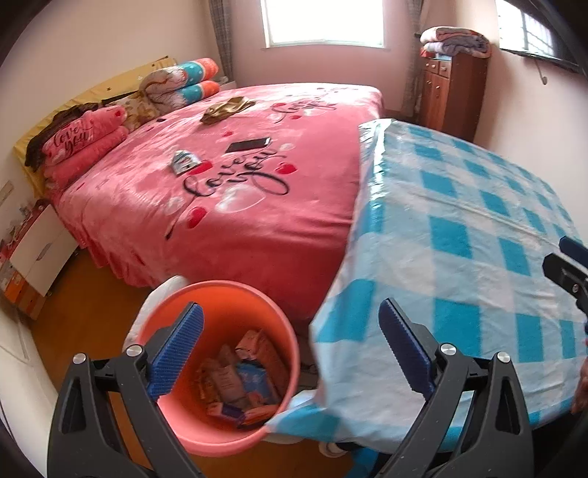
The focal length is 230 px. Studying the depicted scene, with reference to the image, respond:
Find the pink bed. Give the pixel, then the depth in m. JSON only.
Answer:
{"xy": [221, 220], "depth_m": 0.397}

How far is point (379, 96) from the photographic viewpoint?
48.79 inches

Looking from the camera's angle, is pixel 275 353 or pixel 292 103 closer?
pixel 275 353

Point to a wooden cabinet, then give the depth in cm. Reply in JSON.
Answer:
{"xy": [452, 95], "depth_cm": 104.2}

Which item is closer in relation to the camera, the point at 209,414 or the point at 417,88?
the point at 209,414

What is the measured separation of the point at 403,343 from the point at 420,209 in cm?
20.6

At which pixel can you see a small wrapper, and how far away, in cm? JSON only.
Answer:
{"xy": [184, 161], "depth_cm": 62.7}

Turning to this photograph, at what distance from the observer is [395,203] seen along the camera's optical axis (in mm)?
246

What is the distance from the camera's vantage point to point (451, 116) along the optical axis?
116.6 cm

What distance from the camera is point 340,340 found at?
15.5cm

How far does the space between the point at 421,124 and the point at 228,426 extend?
2.633 m

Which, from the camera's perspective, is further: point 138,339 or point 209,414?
point 209,414

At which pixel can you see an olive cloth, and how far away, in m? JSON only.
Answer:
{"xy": [224, 108], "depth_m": 0.965}

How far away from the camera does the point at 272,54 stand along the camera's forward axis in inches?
82.55

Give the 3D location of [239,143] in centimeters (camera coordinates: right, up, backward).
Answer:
(-17.1, 32.1, -68.8)

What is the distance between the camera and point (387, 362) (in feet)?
0.440

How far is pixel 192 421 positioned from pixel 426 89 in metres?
2.615

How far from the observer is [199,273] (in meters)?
0.420

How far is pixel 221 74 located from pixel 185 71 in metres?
1.266

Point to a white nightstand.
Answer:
(40, 253)

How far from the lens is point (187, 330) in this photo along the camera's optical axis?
3.57 inches

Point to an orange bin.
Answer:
[184,423]

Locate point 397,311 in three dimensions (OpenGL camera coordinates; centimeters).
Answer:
(5.1, -3.4, -9.5)
